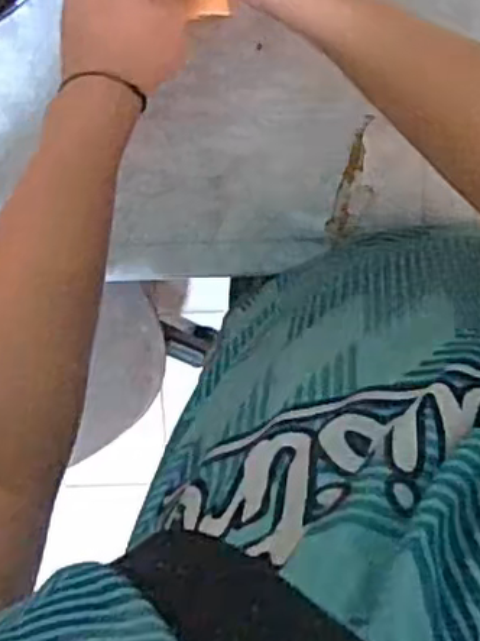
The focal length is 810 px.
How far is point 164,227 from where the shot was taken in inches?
23.93

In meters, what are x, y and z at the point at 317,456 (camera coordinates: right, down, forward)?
(0.029, 0.047, 0.308)

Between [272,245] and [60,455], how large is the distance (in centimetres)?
23.5

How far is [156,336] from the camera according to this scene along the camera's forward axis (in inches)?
46.00

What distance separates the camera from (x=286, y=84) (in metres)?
0.56

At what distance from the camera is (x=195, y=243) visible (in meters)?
0.61

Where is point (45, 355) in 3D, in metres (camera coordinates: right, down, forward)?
(-0.092, 0.013, 0.418)

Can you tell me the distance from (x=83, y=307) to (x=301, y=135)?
8.53 inches

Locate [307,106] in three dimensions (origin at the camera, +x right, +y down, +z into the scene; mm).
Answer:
(47, -151, 560)

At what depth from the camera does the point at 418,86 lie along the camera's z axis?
39.3 cm

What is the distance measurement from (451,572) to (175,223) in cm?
41.9

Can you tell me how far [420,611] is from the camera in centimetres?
22.0

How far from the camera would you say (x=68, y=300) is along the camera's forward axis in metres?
0.43

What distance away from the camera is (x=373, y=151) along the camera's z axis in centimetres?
55.9

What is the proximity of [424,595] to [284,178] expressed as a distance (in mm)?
400

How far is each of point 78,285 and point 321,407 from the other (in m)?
0.17

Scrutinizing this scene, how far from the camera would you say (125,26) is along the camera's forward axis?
47.0 centimetres
